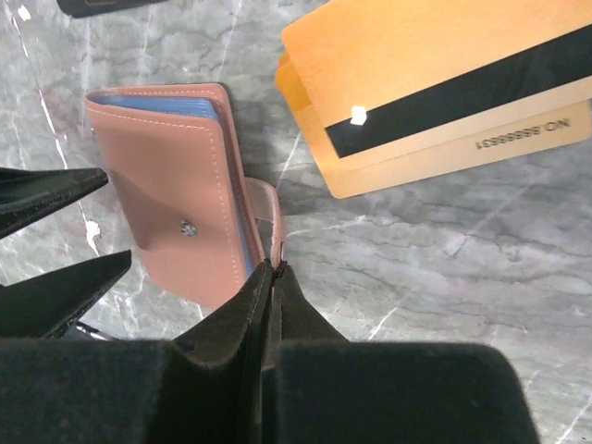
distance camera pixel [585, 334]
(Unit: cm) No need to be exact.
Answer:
16 cm.
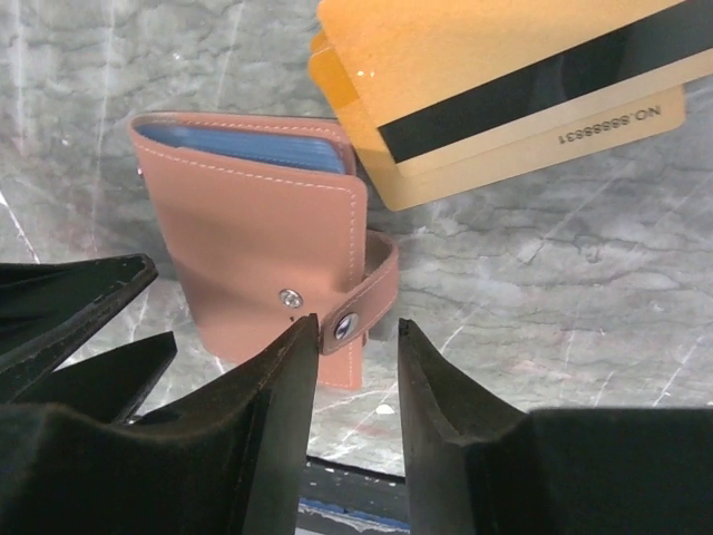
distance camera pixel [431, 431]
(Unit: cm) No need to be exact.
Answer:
7 cm.
